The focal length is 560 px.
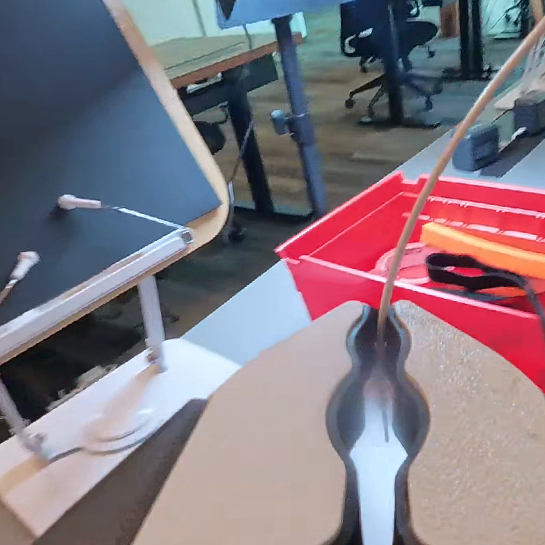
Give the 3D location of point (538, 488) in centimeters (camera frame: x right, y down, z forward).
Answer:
(3.7, 3.0, 7.0)

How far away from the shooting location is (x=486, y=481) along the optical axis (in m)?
0.072

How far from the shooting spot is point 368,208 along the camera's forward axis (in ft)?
2.165

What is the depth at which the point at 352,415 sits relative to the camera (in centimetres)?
9.8

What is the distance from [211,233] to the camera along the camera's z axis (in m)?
0.538

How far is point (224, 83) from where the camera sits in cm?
217.2

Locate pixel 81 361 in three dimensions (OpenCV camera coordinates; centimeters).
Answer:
(-61.9, 31.7, 203.6)

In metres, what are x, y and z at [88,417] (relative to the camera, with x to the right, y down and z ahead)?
(-0.171, 0.144, 0.574)

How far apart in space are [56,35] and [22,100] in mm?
63

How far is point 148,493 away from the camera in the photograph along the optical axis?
79 millimetres

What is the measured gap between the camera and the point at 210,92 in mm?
2127

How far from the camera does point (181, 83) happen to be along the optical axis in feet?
6.432

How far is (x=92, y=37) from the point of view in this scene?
0.511m
